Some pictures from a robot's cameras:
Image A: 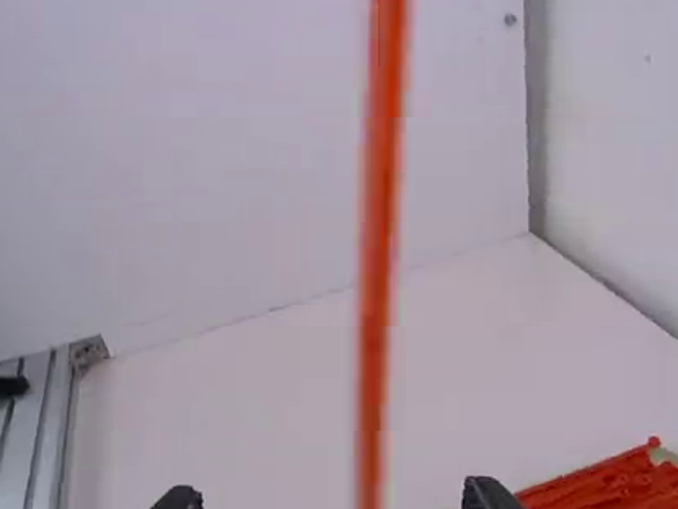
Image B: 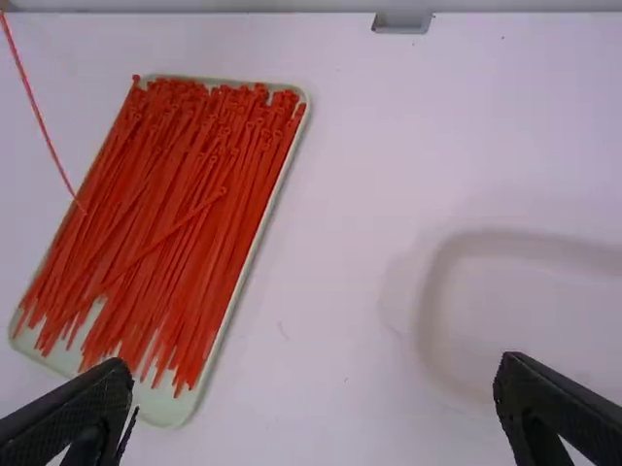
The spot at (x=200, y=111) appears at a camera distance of 18.0 inches.
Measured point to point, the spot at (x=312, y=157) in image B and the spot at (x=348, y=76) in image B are 4.2 inches apart.
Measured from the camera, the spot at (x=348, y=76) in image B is 16.7 inches away.
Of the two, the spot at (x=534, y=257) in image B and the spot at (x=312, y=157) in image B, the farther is the spot at (x=312, y=157) in image B.
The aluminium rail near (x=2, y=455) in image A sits 25.1 inches from the camera.
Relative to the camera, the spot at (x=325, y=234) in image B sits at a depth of 14.5 inches.
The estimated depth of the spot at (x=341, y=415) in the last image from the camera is 12.2 inches.
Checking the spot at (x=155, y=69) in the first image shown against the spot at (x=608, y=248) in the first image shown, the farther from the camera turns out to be the spot at (x=608, y=248) in the first image shown.
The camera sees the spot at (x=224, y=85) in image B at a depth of 18.0 inches.
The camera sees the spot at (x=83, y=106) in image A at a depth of 27.1 inches.
